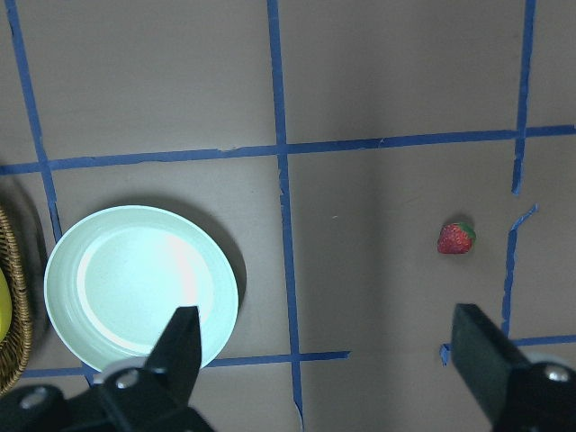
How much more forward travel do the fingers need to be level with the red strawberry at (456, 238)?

25.7 cm

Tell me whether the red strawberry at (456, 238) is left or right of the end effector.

right

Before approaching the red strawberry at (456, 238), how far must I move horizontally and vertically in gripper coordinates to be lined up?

right by 14.2 cm, down by 3.8 cm

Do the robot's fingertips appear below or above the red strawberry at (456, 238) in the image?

below

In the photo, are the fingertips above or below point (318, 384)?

above

